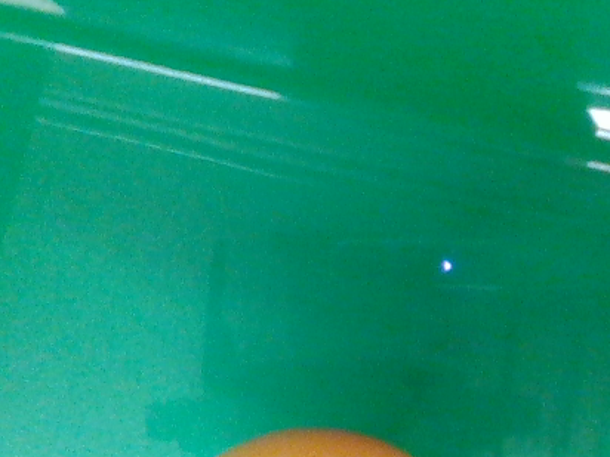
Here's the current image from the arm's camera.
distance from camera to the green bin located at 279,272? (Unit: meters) It's roughly 0.207 meters from the lens.
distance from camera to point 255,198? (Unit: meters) It's roughly 0.207 meters from the lens.
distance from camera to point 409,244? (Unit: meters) It's roughly 0.206 meters from the lens.
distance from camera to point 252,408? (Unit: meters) It's roughly 0.206 meters from the lens.
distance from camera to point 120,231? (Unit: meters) It's roughly 0.208 meters from the lens.
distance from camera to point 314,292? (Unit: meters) It's roughly 0.206 meters from the lens.
